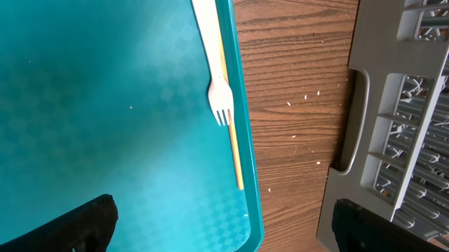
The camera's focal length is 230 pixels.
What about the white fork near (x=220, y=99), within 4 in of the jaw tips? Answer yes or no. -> no
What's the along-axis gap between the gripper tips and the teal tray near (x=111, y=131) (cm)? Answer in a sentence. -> Only counting the approach direction, the teal tray near (x=111, y=131) is forward of the fingertip plane by 13.2 cm.
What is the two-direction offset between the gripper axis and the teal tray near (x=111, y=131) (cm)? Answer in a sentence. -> In the gripper's own frame, pointing the fingers straight at the teal tray near (x=111, y=131) calls for a shift of 11.4 cm to the left and 3.3 cm down.
